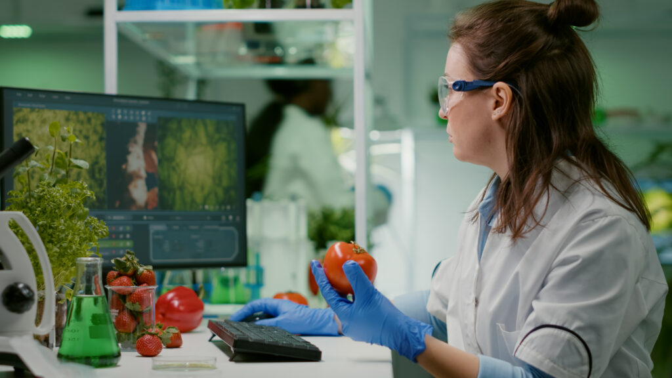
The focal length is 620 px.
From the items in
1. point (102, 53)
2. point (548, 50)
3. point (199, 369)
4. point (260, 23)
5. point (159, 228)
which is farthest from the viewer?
point (102, 53)

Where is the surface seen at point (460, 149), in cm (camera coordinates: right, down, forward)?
(29, -9, 144)

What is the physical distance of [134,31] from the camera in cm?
207

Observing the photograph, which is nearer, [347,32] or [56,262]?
[56,262]

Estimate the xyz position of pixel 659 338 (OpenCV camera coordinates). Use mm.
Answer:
(1847, 857, 3553)

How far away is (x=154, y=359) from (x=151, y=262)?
1.95ft

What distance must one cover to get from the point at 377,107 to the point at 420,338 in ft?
9.55

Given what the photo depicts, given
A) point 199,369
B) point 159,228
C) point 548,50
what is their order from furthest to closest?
point 159,228 > point 548,50 > point 199,369

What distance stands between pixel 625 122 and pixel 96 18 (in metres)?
3.09

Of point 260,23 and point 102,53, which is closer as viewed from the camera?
point 260,23

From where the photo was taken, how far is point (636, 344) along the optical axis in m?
1.25

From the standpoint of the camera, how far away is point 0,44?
3416mm

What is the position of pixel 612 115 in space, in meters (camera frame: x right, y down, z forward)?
(1.63, -0.44, 3.67)

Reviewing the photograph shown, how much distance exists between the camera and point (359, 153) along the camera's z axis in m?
1.91

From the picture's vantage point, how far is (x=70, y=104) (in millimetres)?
1614

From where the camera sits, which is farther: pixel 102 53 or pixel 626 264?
pixel 102 53

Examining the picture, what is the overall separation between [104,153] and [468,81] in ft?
3.16

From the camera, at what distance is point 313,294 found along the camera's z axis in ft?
7.05

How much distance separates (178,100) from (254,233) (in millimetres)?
565

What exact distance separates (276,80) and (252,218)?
934 mm

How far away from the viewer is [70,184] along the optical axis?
126 centimetres

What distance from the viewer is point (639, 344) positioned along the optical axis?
4.10 feet

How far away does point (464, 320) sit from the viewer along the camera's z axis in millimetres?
1394
